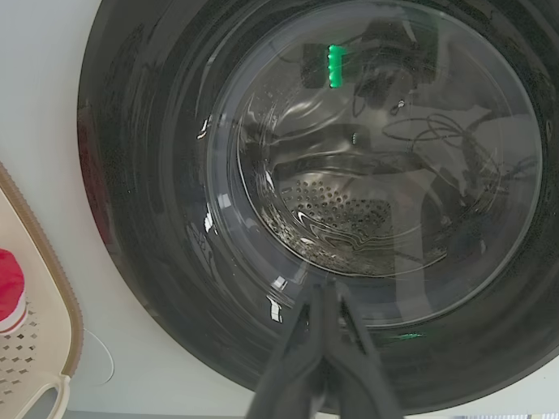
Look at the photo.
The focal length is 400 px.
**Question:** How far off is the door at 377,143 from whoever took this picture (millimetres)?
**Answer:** Maybe 336 millimetres.

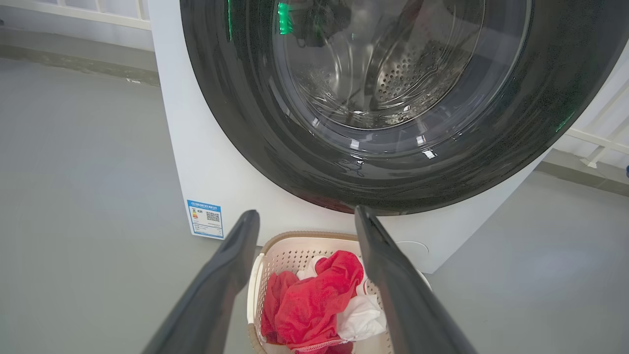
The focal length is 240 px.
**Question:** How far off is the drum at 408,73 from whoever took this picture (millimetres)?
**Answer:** Maybe 314 millimetres.

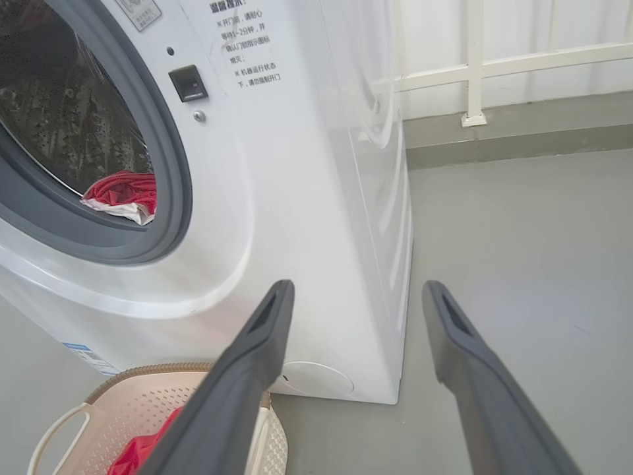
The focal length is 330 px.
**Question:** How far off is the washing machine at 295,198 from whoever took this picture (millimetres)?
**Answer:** Maybe 242 millimetres.

